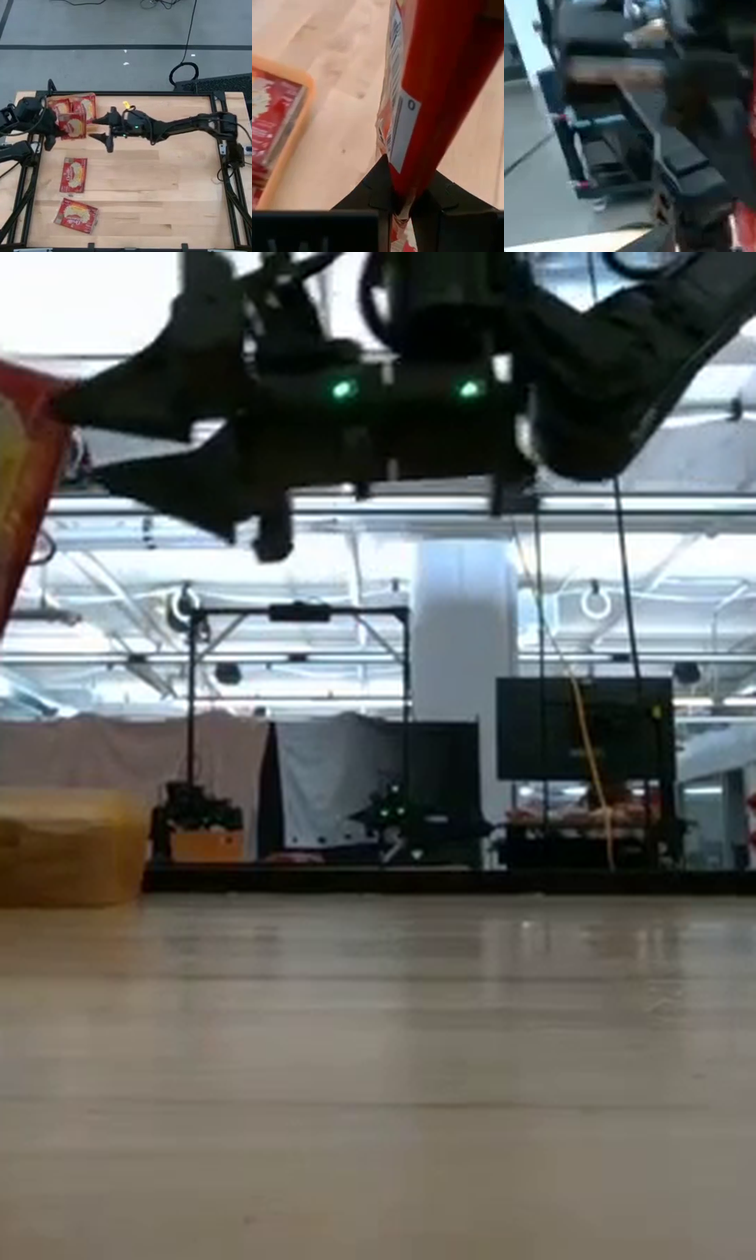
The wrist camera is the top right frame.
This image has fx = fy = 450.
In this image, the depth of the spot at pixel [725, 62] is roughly 22 centimetres.
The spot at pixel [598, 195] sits 277 centimetres from the camera.
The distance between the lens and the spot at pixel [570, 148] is 272 centimetres.
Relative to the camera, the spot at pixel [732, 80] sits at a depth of 22 centimetres.
